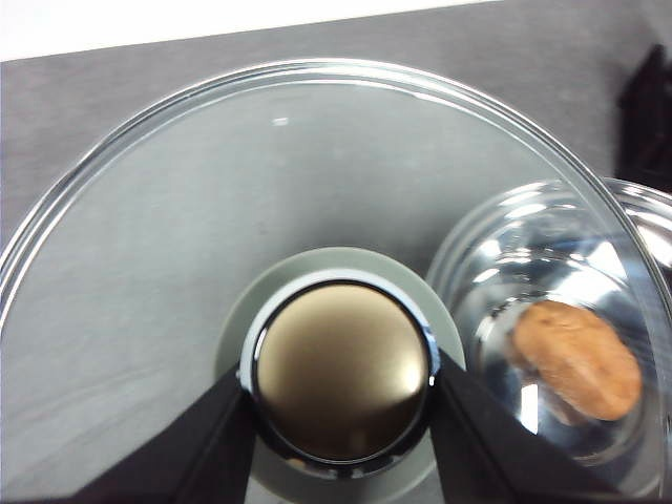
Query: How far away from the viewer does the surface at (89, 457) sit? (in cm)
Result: about 40.3 centimetres
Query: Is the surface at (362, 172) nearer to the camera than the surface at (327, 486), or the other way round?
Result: the surface at (327, 486)
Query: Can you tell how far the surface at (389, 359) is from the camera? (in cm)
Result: about 10.2 centimetres
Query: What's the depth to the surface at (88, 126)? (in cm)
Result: about 56.3 centimetres
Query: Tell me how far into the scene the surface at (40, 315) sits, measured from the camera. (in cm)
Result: about 46.0 centimetres
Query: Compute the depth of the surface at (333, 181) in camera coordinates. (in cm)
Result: about 52.2 centimetres
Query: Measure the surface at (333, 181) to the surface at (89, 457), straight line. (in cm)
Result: about 34.2 centimetres
